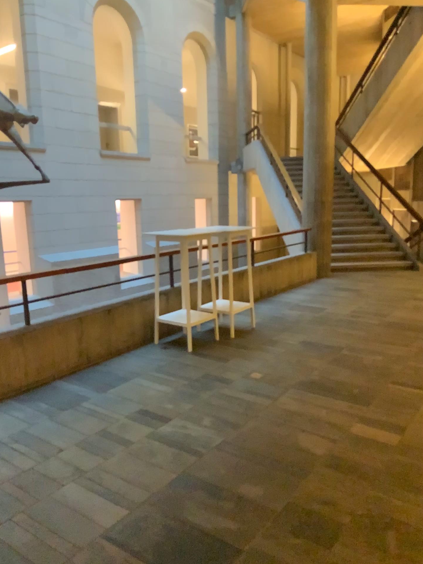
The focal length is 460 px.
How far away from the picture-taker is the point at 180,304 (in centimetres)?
478

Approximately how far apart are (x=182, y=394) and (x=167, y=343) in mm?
1245

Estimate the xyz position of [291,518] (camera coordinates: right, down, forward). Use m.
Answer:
(0.38, 1.13, 2.22)

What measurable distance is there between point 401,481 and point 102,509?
5.12 feet

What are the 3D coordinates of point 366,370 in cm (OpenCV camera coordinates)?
(133, 76, 400)

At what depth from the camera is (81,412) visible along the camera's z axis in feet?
11.0

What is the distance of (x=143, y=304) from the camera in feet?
15.8

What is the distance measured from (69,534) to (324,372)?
2.48m

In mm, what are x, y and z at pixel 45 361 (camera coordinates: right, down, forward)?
(-1417, 683, 3955)

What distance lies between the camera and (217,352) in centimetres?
452

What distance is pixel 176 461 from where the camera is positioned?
2704 mm

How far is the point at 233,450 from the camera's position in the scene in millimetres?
2807

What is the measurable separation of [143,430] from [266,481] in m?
0.94

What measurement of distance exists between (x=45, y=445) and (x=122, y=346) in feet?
5.91

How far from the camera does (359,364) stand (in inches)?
164

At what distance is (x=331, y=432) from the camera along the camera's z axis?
118 inches

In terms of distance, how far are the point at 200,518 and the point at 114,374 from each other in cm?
201

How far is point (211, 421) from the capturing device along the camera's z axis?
10.4ft
